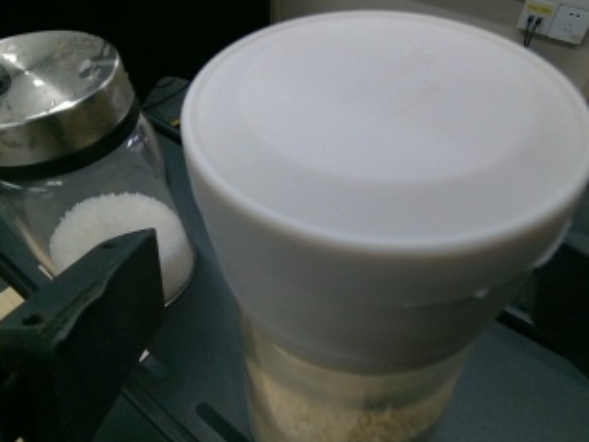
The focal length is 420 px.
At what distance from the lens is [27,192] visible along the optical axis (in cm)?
14.1

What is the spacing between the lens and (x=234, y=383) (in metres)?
0.18

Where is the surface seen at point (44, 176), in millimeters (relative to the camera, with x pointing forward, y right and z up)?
(138, -81, 14)

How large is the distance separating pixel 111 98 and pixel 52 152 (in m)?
0.03

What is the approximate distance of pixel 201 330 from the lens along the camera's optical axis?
203 millimetres

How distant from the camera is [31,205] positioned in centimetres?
14.6

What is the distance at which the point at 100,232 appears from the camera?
0.517 feet

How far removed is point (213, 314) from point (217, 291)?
0.042 feet

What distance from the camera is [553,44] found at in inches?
49.71

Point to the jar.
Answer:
(389, 240)

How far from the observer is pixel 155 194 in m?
0.17

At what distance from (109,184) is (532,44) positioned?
1520 mm

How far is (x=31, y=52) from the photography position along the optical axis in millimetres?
145

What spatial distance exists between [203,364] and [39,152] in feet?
0.37

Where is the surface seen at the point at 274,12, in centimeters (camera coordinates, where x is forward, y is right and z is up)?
(178.8, -8.5, 90.0)
